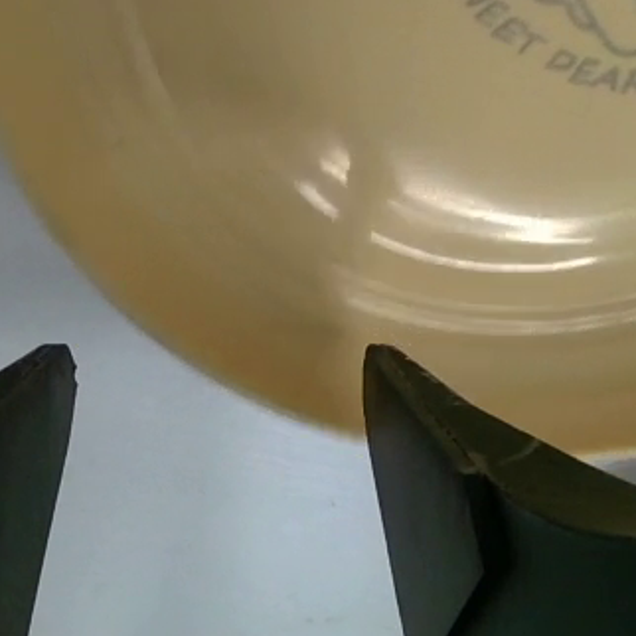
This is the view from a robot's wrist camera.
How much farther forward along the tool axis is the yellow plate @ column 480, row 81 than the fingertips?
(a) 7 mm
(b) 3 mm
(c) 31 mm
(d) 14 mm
c

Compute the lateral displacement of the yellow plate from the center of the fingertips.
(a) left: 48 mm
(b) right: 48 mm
b

